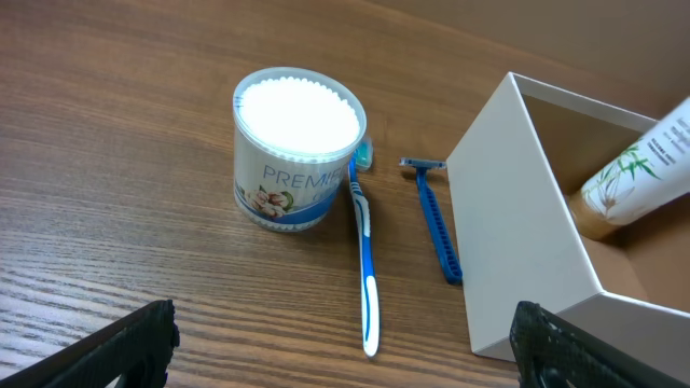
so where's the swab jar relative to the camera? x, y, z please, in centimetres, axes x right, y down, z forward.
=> (-2.9, -4.9, 21.0)
